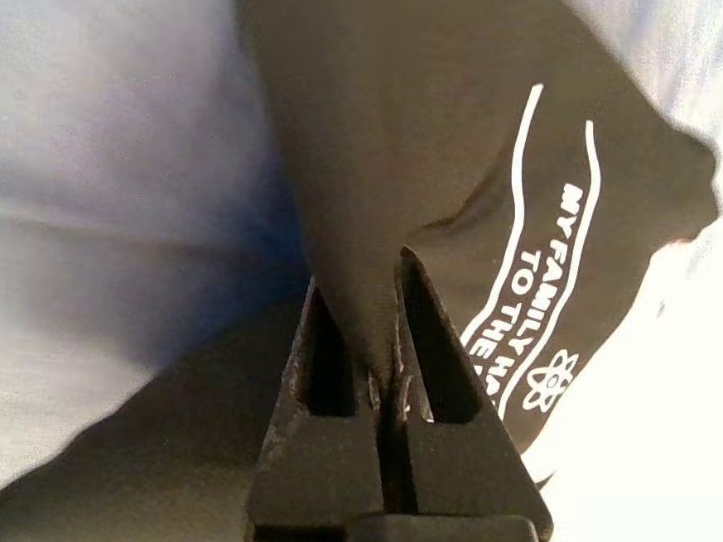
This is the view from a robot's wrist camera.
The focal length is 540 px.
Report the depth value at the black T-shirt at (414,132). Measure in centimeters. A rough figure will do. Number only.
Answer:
17
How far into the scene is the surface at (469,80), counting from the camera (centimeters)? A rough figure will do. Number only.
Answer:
18
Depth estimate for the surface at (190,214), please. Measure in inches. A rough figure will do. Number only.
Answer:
6
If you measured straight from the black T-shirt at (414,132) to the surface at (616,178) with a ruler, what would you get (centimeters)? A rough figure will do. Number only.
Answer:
12
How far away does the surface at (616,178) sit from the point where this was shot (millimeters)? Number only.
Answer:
250
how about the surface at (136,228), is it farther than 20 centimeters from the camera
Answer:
No.
